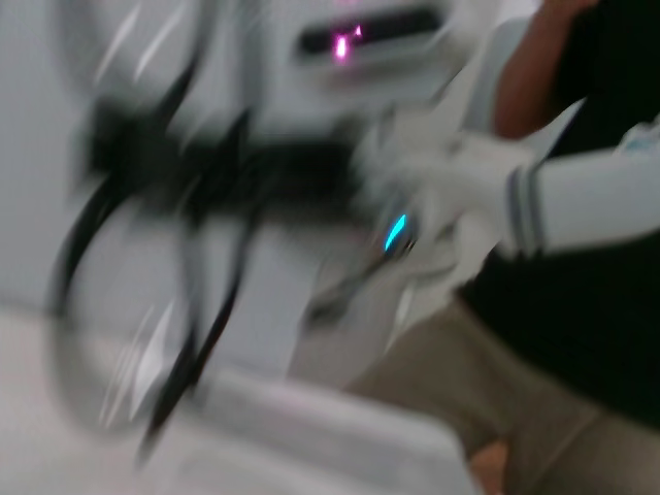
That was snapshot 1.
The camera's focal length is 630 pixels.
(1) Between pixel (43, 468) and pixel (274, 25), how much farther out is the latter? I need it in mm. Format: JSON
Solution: {"value_mm": 182}
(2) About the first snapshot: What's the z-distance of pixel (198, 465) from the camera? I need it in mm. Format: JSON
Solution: {"value_mm": 490}
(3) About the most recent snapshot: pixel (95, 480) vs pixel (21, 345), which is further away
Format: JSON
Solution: {"value": "pixel (21, 345)"}
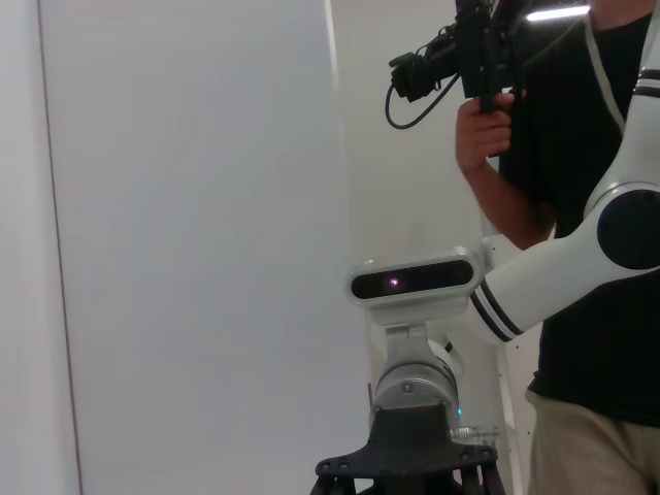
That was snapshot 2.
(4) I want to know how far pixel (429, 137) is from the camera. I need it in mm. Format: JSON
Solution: {"value_mm": 1635}
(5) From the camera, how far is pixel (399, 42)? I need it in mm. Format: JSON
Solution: {"value_mm": 1654}
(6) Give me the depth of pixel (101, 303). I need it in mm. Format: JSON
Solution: {"value_mm": 789}
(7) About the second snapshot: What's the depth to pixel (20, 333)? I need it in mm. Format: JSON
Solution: {"value_mm": 699}
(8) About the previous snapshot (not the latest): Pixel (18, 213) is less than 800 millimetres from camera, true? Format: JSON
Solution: {"value": true}
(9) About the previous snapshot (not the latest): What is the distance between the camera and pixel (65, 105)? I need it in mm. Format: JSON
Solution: {"value_mm": 610}
